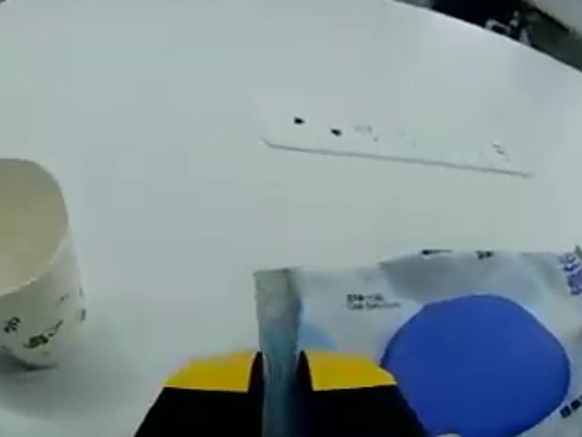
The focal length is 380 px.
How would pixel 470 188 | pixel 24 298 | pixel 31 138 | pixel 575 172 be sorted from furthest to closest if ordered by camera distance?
pixel 575 172
pixel 470 188
pixel 31 138
pixel 24 298

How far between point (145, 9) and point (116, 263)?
41.7 centimetres

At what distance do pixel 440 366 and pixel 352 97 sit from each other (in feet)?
0.974

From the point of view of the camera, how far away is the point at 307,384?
9.3 centimetres

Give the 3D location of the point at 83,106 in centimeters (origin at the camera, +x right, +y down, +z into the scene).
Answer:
(-17.7, -9.4, 27.8)

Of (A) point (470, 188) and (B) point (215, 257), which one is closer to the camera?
(B) point (215, 257)

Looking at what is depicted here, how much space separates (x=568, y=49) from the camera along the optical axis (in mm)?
1766

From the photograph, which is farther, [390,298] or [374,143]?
[374,143]

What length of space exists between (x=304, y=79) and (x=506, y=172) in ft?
0.762

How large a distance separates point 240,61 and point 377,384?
1.188 ft

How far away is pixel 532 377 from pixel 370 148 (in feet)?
0.739

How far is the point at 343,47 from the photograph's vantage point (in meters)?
0.463

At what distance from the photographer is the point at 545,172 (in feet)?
1.211

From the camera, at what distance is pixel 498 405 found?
0.129 meters

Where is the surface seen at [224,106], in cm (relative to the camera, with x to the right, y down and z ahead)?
(-5.7, -9.7, 31.3)

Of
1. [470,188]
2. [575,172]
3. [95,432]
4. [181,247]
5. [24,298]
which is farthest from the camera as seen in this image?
[575,172]

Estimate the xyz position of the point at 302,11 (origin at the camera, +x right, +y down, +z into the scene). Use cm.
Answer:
(2.2, -32.7, 53.8)

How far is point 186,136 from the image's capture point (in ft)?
0.910

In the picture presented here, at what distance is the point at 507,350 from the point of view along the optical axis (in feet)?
0.477

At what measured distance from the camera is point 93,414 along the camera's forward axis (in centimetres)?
13.9

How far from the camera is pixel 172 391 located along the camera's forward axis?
0.086 metres

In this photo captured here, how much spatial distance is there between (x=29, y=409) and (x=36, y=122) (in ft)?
0.753

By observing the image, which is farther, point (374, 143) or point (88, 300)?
point (374, 143)
